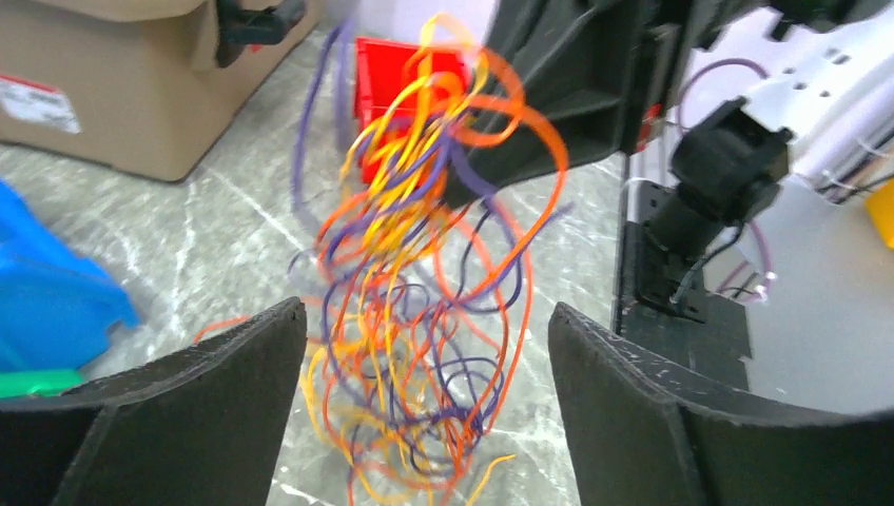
**Please say if the blue bin at (63, 300) is on the left or right of the tool.**
left

**Please estimate how far the blue bin at (63, 300) lies ahead of the gripper tips along its pointing axis. [mm] A rough figure will do.**
49 millimeters

